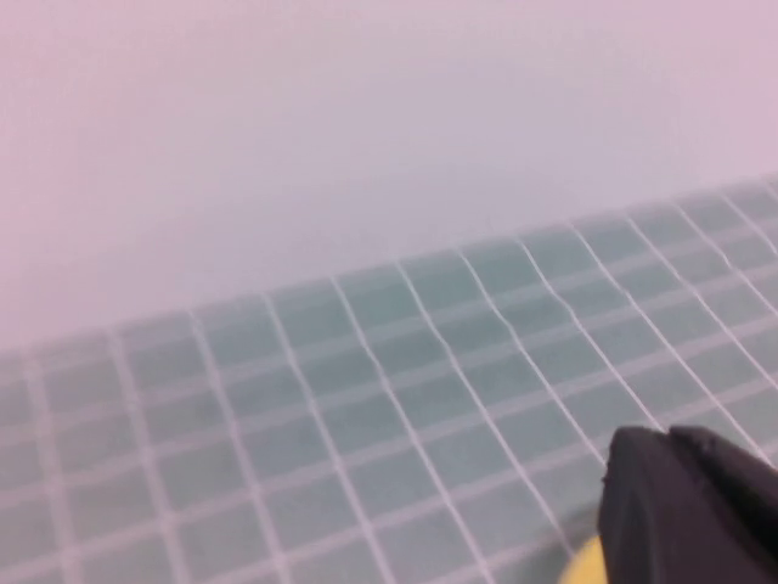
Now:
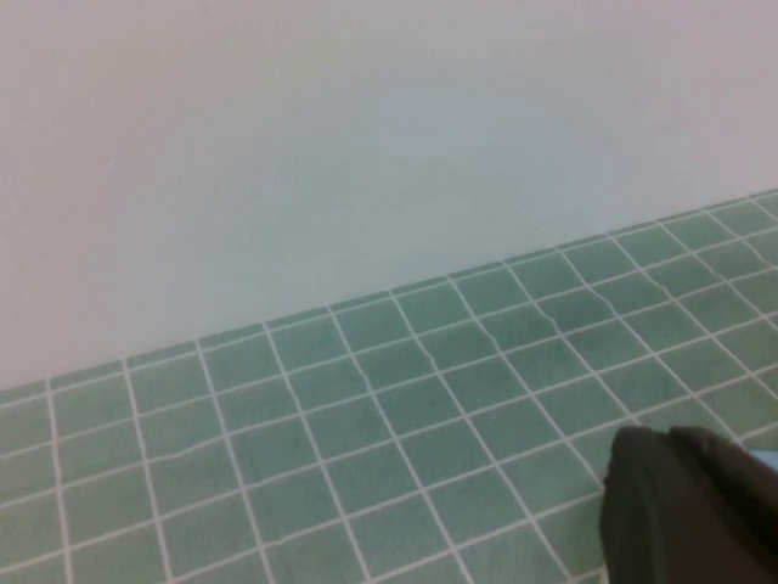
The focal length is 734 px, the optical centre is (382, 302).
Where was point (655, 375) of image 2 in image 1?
[615, 394]
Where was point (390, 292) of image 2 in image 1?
[333, 280]
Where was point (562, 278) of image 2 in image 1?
[521, 271]
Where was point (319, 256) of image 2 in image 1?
[253, 241]
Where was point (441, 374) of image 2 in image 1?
[387, 383]
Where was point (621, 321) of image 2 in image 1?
[581, 329]
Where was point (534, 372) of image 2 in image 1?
[487, 385]
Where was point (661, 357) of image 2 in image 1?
[621, 373]
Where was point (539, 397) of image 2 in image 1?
[492, 415]
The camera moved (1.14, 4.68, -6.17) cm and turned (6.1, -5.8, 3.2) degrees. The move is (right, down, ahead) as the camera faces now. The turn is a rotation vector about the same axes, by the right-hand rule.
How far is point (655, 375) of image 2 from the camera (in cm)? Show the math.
Match in image 1: (615, 394)
Lens distortion: small
With the camera's turn undone = (615, 394) rotated by (-6.1, 5.8, -3.2) degrees = (713, 464)
Disparity in y = 464 − 375 = 89 px
Pixels from centre = 464 − 302 = 162 px
Depth = (focal length × move down − pixels from centre × move ahead) / disparity = (734 × 4.68 − 162 × (-6.17)) / 89 = (3435.12 − (-999.54)) / 89 = 4434.66 / 89 = 49.8 cm
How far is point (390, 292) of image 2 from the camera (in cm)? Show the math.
Match in image 1: (333, 280)
Lens distortion: small
With the camera's turn undone = (333, 280) rotated by (-6.1, 5.8, -3.2) degrees = (408, 359)
Disparity in y = 359 − 292 = 67 px
Pixels from centre = 359 − 302 = 57 px
Depth = (focal length × move down − pixels from centre × move ahead) / disparity = (734 × 4.68 − 57 × (-6.17)) / 67 = (3435.12 − (-351.69)) / 67 = 3786.81 / 67 = 56.5 cm
